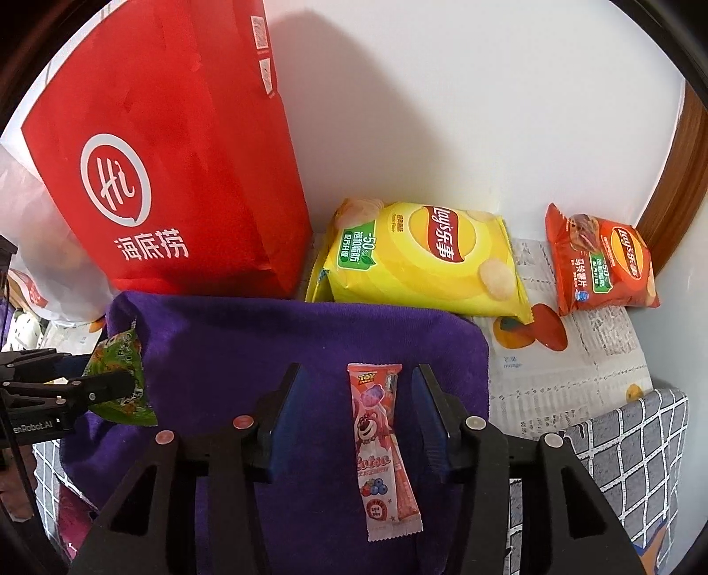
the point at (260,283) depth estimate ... 197 mm
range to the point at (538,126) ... 177 mm
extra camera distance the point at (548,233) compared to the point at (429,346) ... 65 mm
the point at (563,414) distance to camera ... 156 mm
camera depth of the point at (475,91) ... 166 mm
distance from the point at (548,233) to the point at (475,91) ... 171 mm
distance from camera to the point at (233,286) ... 198 mm
